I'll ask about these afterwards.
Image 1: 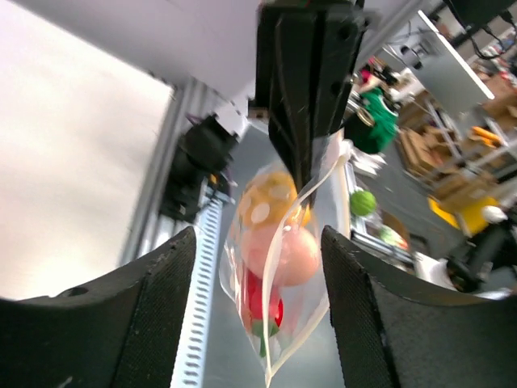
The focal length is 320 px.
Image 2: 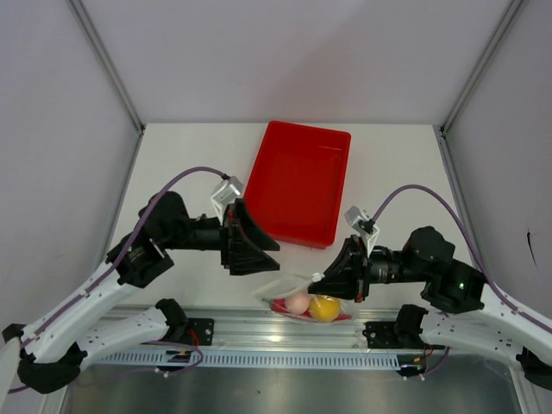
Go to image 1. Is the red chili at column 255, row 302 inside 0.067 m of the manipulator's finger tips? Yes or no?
no
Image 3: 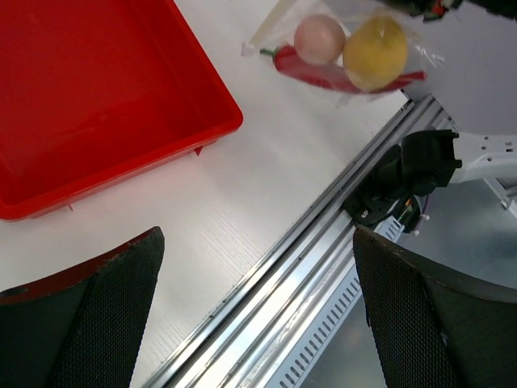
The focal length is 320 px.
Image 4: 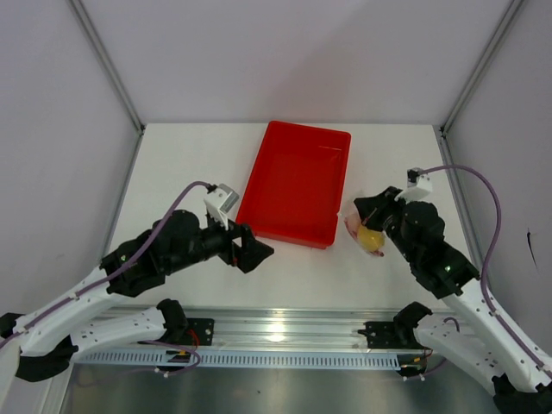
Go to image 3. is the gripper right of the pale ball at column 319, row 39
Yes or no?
no
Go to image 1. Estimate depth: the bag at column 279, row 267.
The depth is 0.214 m.
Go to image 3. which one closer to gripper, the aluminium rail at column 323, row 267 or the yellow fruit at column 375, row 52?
That's the yellow fruit.
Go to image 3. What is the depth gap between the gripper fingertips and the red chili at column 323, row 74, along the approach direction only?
Approximately 0.226 m.
